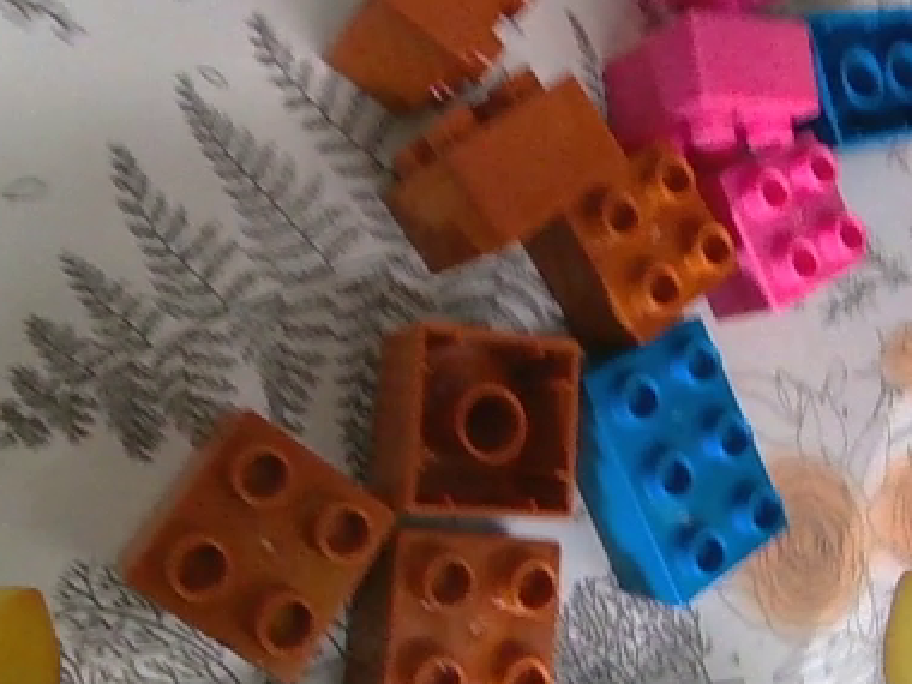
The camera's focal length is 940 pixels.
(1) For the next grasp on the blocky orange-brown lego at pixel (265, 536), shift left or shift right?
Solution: left
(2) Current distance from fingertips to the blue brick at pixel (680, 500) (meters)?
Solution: 0.090 m
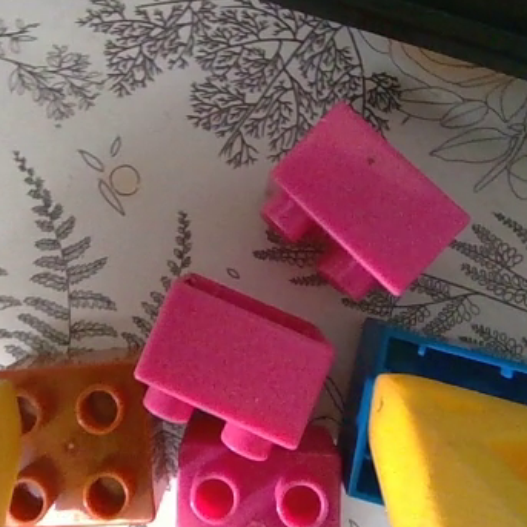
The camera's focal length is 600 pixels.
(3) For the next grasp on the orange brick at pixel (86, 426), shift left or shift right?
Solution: left
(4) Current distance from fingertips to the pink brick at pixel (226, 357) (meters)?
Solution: 0.015 m
